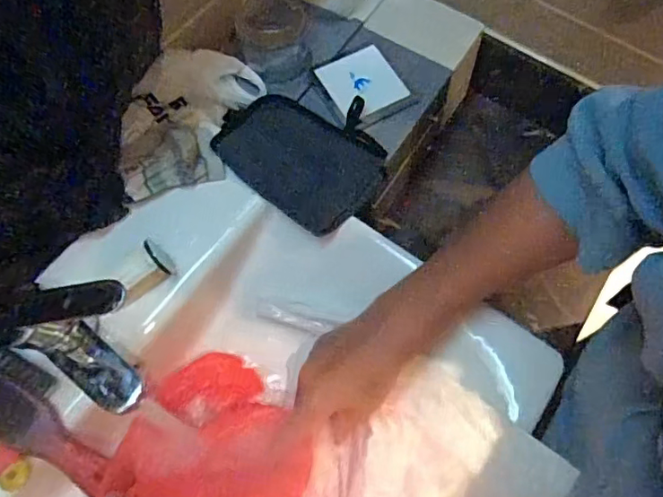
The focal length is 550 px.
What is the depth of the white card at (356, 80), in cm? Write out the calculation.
Edge pixels: (344, 55), (381, 111)
Actual size ≈ 7.0 cm
Apparent size = sqrt((381 - 344)^2 + (111 - 55)^2) = 67 px
Distance from the camera = focal length * actual size / apparent size = 550 * 7.0 / 67 = 57.5 cm
